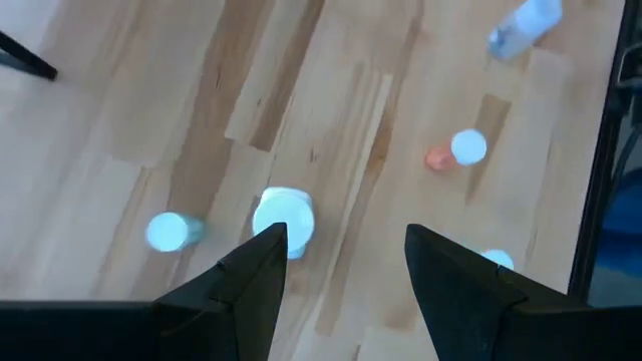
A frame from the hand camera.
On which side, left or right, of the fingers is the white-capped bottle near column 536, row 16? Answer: right
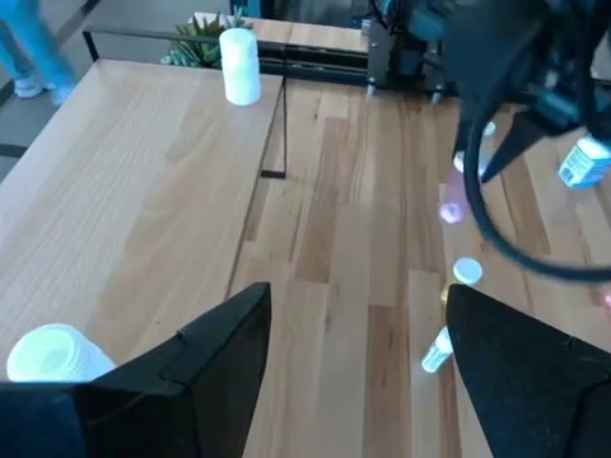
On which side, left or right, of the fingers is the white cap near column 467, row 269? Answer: right
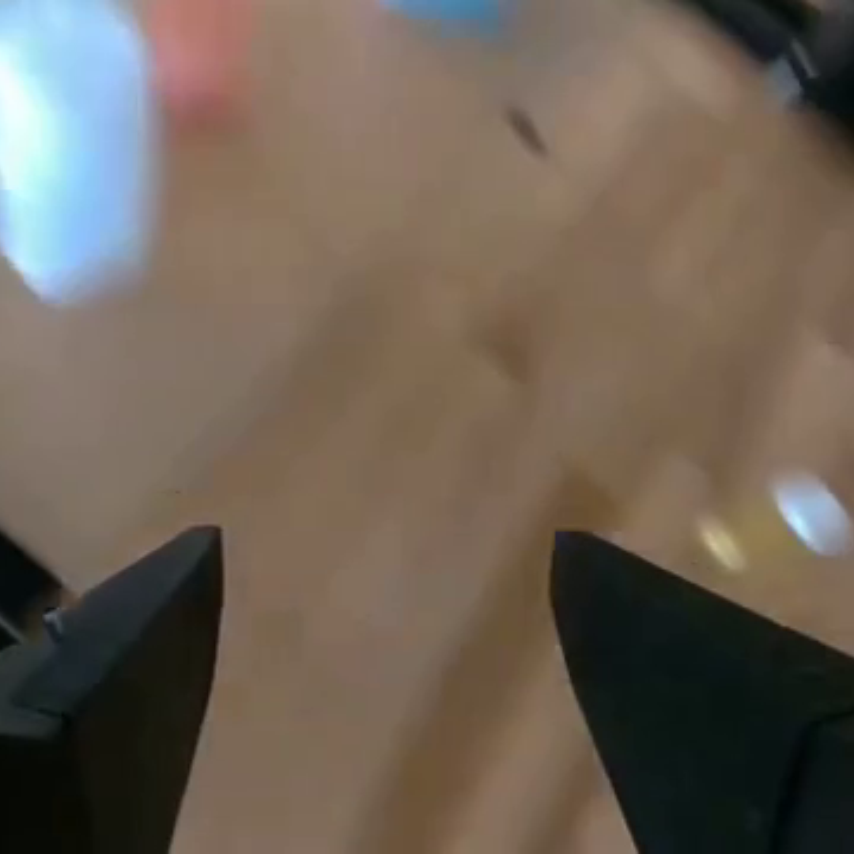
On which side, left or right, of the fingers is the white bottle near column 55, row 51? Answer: left
